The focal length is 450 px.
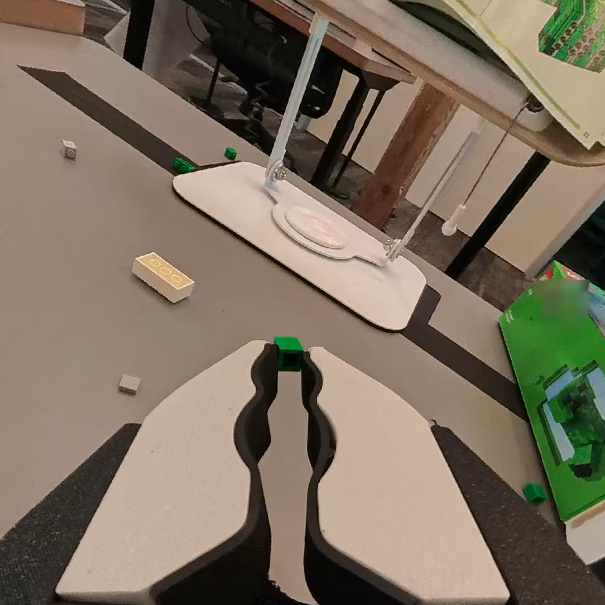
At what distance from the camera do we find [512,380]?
0.387 metres

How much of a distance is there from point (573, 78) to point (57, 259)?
31.7 centimetres

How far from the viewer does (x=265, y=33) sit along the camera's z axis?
1655mm

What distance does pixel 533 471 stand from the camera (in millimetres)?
290

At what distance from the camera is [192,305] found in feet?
0.889

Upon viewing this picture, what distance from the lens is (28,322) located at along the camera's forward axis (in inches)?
8.04

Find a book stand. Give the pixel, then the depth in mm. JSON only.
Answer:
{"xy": [303, 236], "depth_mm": 406}

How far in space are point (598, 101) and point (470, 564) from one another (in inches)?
12.75

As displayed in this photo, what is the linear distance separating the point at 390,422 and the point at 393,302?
0.309 meters

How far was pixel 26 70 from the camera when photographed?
0.445 metres

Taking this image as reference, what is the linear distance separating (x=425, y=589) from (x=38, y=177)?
1.098ft

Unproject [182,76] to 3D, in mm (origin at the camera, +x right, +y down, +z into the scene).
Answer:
(-848, -1503, 3502)

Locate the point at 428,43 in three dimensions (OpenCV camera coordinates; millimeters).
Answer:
(79, -155, 323)

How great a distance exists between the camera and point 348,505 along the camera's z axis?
7.2 cm

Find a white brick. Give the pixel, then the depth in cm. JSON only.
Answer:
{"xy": [163, 276], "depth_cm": 26.2}

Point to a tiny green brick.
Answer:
[287,353]

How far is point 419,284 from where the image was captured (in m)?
0.455
